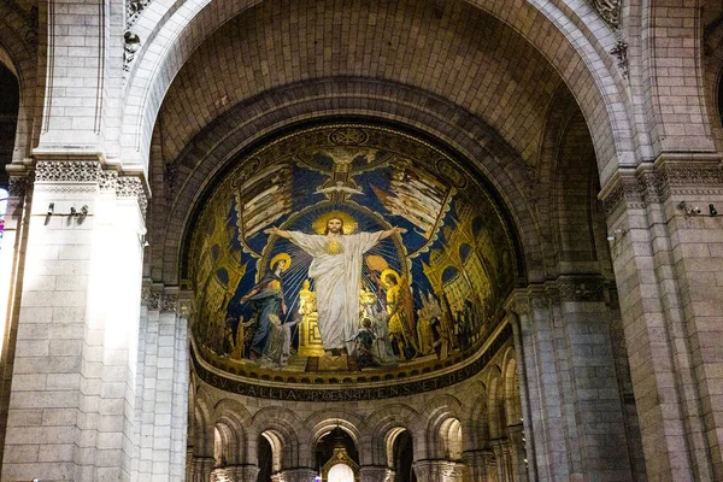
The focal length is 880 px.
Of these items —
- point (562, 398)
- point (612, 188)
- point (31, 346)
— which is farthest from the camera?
point (562, 398)

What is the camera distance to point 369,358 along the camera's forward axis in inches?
1013

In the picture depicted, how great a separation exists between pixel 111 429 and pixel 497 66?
35.7 ft

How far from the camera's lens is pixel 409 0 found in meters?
17.4

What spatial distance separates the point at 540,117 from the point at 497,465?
9.56 meters

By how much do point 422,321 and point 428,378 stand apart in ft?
5.42

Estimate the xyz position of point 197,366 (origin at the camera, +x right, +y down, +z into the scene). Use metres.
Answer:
(-4.03, 3.09, 21.56)

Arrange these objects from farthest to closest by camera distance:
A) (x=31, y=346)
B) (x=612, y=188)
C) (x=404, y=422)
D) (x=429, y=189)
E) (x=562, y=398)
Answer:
(x=404, y=422)
(x=429, y=189)
(x=562, y=398)
(x=612, y=188)
(x=31, y=346)

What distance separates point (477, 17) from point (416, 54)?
1.81 metres

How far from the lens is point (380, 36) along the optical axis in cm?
1823

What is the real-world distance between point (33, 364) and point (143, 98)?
4.25 metres

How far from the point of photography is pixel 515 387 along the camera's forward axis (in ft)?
70.0

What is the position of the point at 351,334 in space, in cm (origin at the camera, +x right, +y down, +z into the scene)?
(-30, 271, 2552)

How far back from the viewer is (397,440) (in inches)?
1144

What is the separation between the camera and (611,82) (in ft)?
44.7

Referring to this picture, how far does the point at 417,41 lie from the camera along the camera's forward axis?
18.1 m

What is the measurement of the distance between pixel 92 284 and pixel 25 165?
2084 millimetres

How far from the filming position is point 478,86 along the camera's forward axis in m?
18.6

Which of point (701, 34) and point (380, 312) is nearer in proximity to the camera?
point (701, 34)

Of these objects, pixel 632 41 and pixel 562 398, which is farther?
pixel 562 398

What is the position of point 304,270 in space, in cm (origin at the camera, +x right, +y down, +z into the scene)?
(-161, 83, 2473)

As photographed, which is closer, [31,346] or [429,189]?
[31,346]

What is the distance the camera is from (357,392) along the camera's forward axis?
2573 cm
